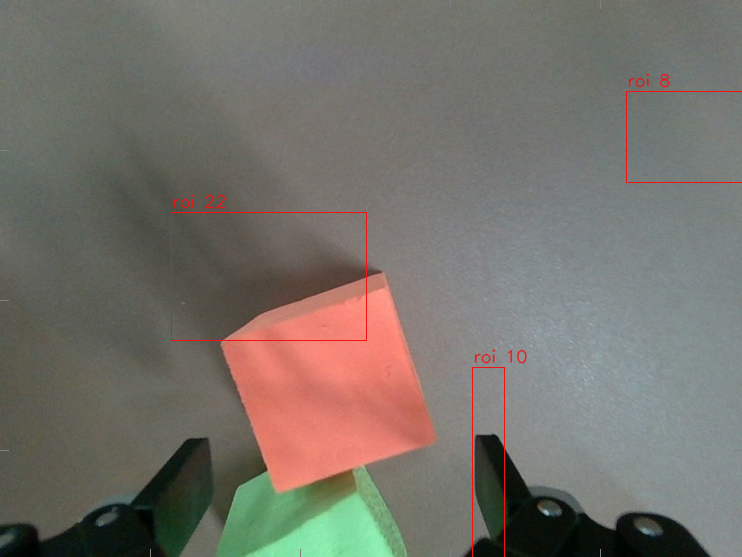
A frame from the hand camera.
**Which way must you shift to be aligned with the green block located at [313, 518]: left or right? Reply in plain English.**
Left, as far as I can tell.

